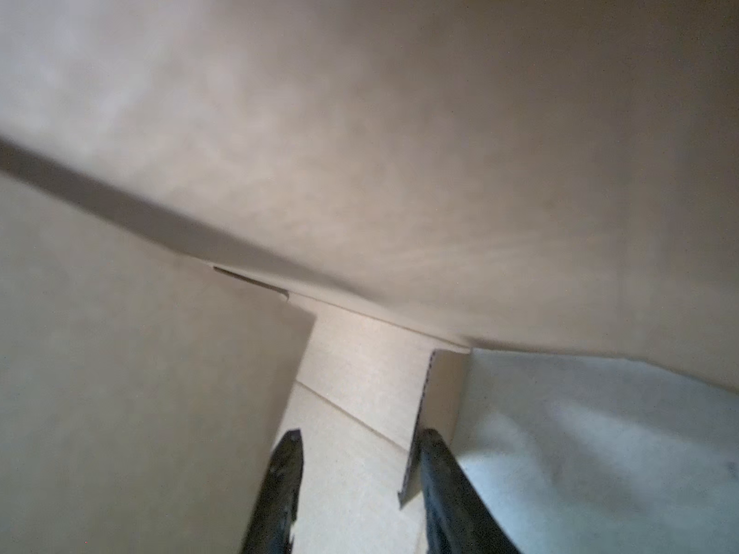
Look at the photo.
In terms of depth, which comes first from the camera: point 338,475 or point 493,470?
point 493,470
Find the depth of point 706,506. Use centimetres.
roughly 9.1 centimetres
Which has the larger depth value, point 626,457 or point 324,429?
point 324,429
